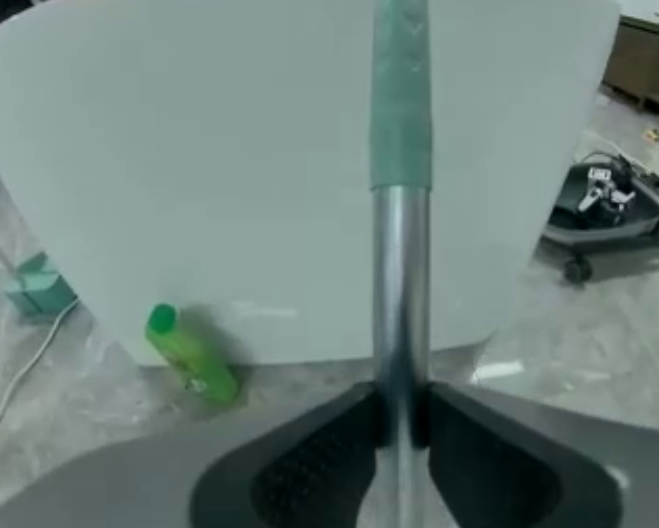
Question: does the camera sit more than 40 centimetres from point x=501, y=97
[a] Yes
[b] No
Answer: b

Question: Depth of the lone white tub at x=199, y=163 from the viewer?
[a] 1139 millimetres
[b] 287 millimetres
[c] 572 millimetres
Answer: b

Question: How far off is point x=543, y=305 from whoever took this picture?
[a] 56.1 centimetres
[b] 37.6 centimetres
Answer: a

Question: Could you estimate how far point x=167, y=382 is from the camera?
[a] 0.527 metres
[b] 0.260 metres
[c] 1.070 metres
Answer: a

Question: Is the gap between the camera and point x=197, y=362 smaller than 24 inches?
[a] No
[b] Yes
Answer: b

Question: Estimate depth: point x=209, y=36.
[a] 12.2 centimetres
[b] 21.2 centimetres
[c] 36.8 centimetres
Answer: b

